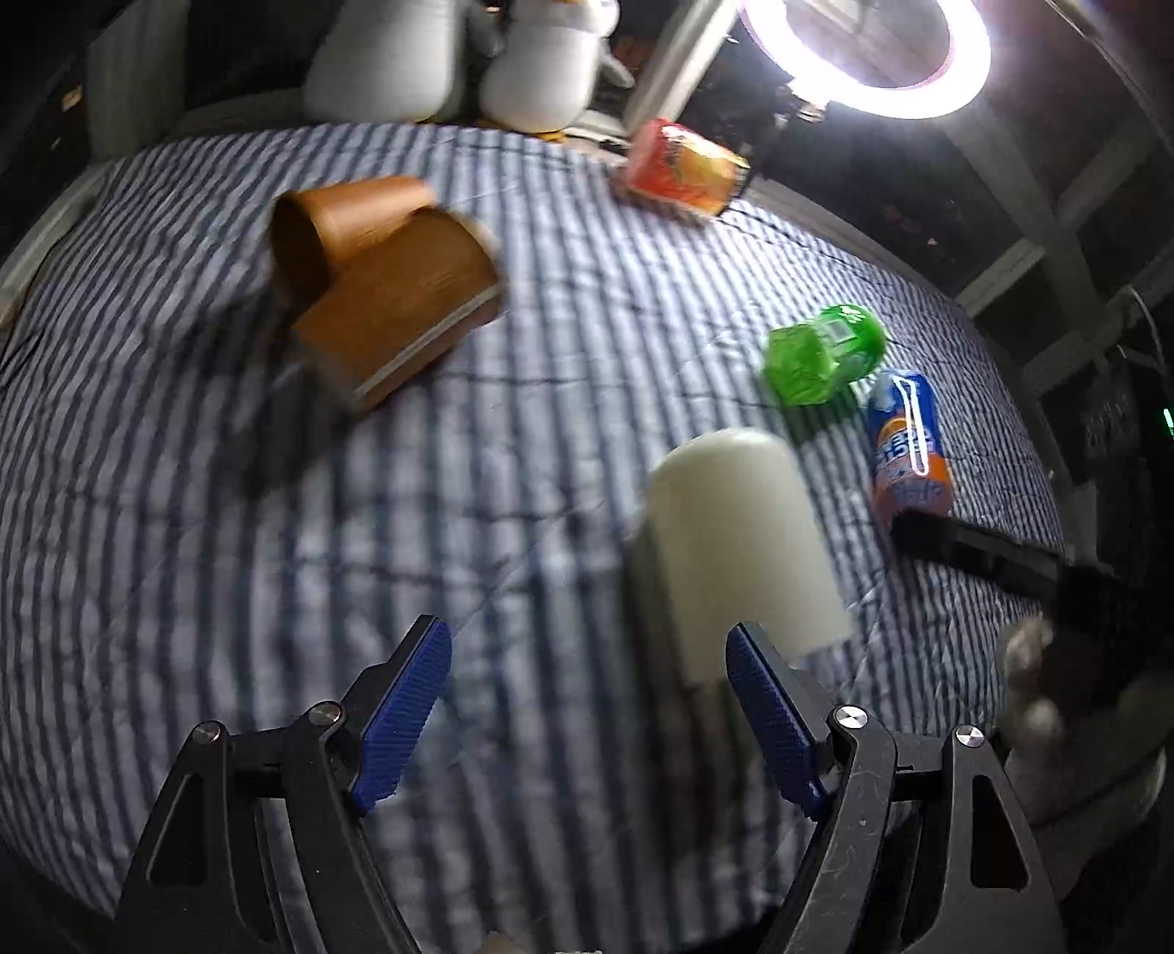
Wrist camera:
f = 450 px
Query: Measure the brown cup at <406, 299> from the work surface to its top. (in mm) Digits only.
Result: 66
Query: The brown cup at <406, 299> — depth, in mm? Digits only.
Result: 161
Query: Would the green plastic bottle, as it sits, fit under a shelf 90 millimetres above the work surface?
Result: Yes
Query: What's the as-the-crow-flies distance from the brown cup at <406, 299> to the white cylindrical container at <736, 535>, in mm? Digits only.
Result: 160
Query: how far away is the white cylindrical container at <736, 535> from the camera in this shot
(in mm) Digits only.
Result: 162
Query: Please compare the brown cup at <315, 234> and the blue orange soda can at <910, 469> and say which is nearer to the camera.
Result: brown cup
